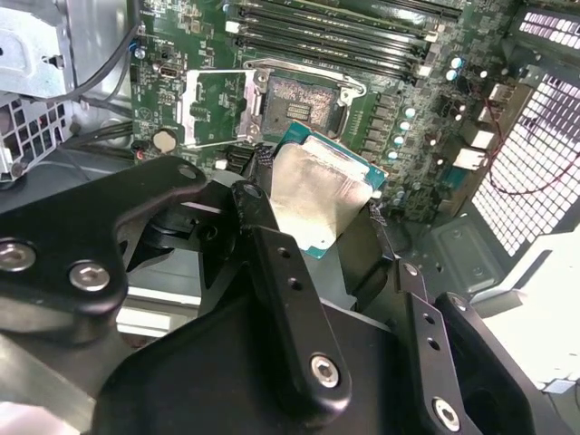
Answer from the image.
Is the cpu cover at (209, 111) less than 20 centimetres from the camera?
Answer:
No
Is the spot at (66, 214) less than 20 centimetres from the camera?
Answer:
Yes
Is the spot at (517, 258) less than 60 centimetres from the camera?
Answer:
Yes
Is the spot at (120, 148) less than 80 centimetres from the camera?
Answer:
Yes
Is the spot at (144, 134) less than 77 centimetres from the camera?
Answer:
Yes
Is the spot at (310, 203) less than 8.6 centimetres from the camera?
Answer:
No
